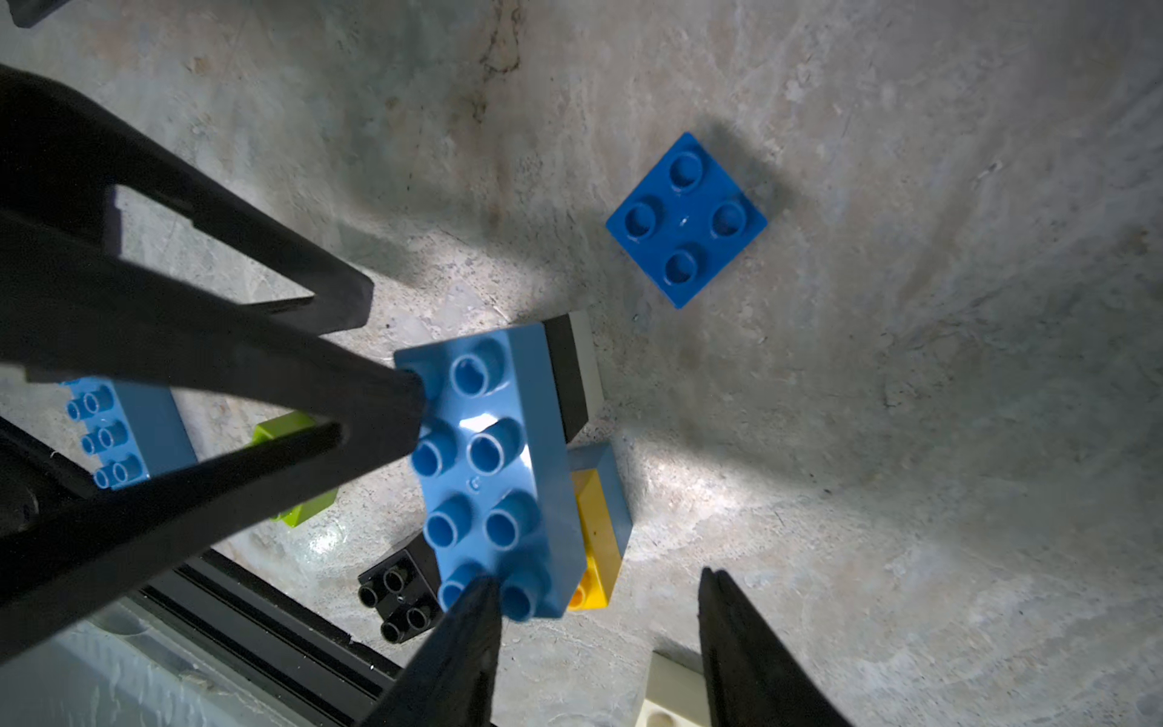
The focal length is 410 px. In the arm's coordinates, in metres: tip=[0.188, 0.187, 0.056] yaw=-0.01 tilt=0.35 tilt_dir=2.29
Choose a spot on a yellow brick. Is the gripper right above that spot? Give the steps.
Yellow brick: pixel (603, 558)
Where the gripper would land: (626, 489)
Gap right in the image: about -0.003 m
Gap up in the image: about -0.008 m
Image right, in the arm's axes = (cos(yaw), sin(yaw)) = (cos(-0.01), sin(-0.01)) = (1.000, -0.010)
Image up, in the arm's axes = (-sin(yaw), cos(yaw)) = (0.010, 1.000)
Move = gap right * image right + gap up * image up = -0.003 * (1.000, -0.010) + (-0.008) * (0.010, 1.000) = (-0.003, -0.008) m
New position = tip + move = (0.188, 0.187) + (-0.003, -0.008) = (0.185, 0.179) m
Length of the move = sqrt((-0.003)^2 + (-0.008)^2) = 0.009 m
Lined up (within 0.02 m)? 0.009 < 0.02, so yes
